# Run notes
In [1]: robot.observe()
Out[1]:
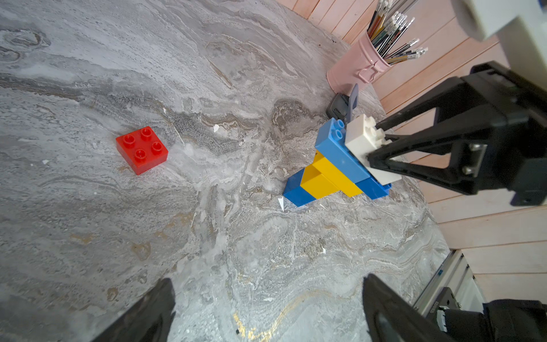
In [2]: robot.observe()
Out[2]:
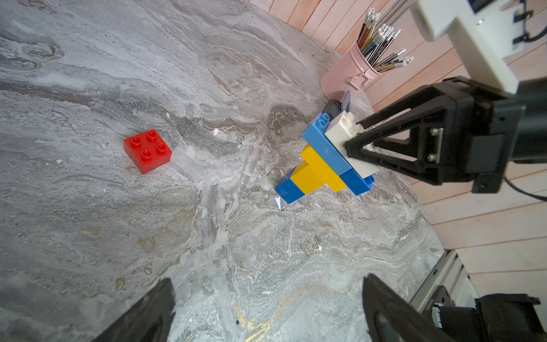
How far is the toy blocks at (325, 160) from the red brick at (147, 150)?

183 mm.

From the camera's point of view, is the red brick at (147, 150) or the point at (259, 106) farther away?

The point at (259, 106).

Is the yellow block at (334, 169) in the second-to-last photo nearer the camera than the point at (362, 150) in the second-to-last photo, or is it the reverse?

The point at (362, 150) in the second-to-last photo.

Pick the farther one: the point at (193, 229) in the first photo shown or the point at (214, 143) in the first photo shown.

The point at (214, 143) in the first photo shown.

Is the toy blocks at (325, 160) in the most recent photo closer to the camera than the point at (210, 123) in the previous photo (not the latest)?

Yes.

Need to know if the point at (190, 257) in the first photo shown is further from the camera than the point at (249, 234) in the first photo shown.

No.

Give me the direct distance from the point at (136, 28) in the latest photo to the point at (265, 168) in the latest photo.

254 mm.

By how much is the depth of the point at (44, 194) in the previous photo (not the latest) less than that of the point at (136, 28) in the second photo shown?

116 mm.

